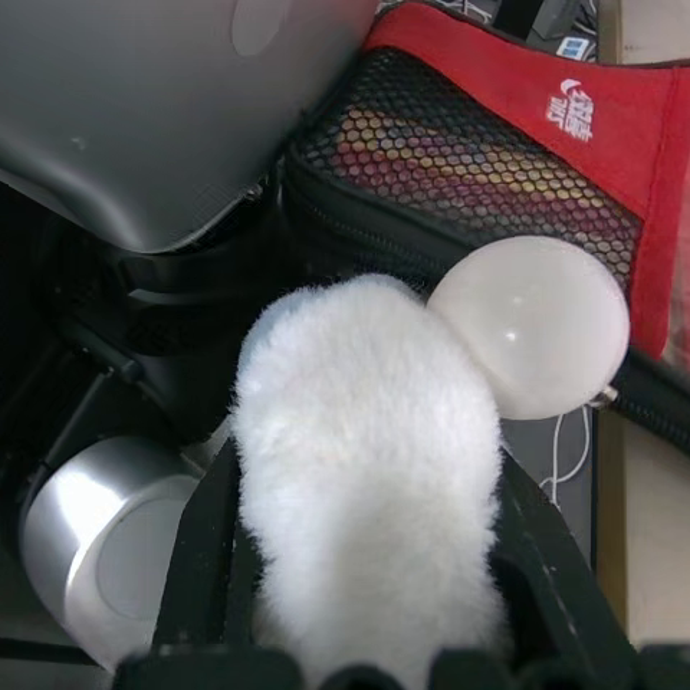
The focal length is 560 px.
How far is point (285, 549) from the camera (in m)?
0.062
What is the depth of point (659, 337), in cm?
14.8
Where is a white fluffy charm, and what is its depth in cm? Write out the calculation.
Location: (373, 459)
Edge pixels: (240, 501), (501, 469)
Size in the image = sqrt((501 - 240)^2 + (501 - 469)^2) = 263 px
True size: about 3.3 cm
Depth = focal length * true size / size in the image = 560 * 3.3 / 263 = 7.0 cm
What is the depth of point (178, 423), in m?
0.261
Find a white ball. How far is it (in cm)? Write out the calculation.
Location: (531, 324)
Edge pixels: (488, 243), (591, 397)
Size in the image = sqrt((591 - 488)^2 + (397 - 243)^2) = 185 px
True size: about 2.9 cm
Depth = focal length * true size / size in the image = 560 * 2.9 / 185 = 8.8 cm
